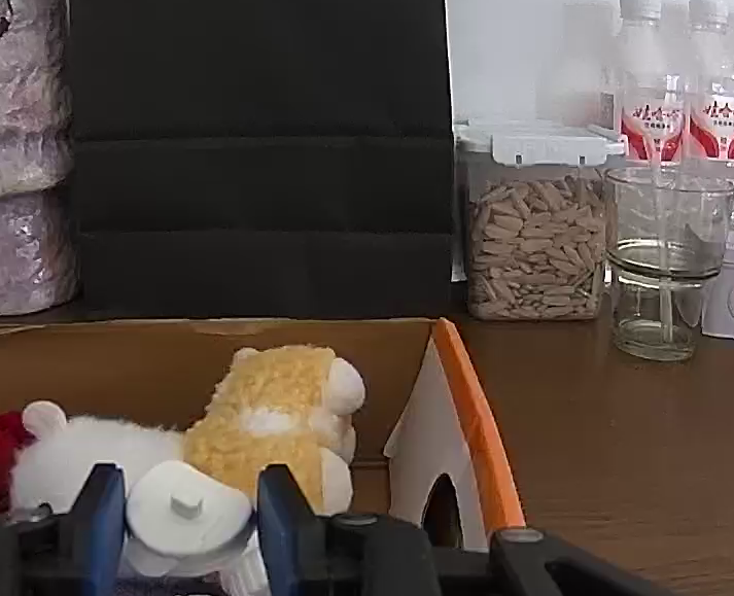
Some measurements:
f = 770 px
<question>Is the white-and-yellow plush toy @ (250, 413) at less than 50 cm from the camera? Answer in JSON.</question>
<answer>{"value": true}</answer>
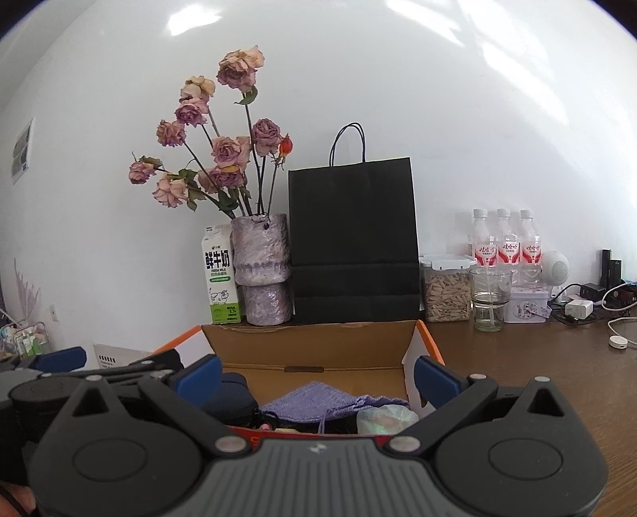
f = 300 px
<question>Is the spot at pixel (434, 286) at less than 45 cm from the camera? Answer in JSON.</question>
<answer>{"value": false}</answer>
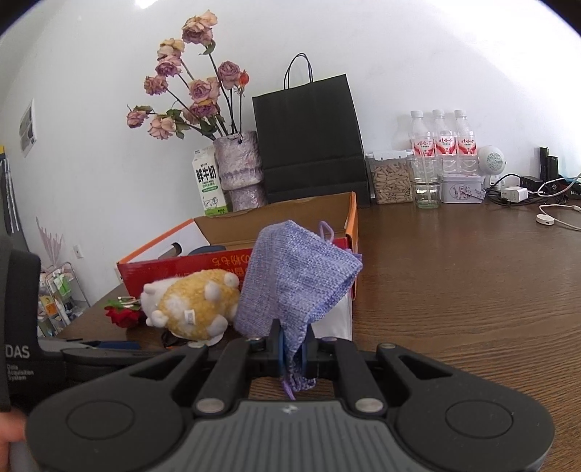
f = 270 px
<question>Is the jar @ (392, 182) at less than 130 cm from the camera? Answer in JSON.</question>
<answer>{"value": true}</answer>
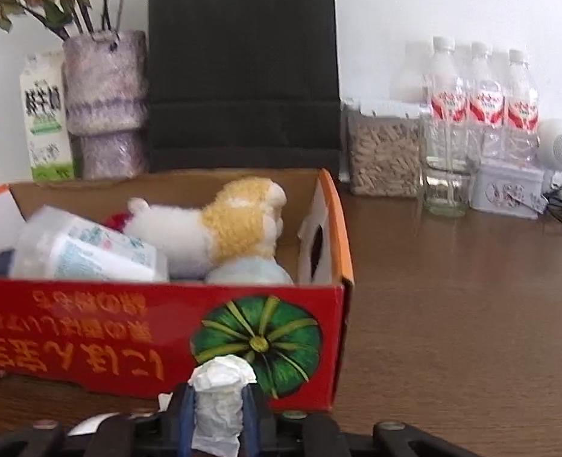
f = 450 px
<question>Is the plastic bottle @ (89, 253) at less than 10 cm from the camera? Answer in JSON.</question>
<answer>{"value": false}</answer>
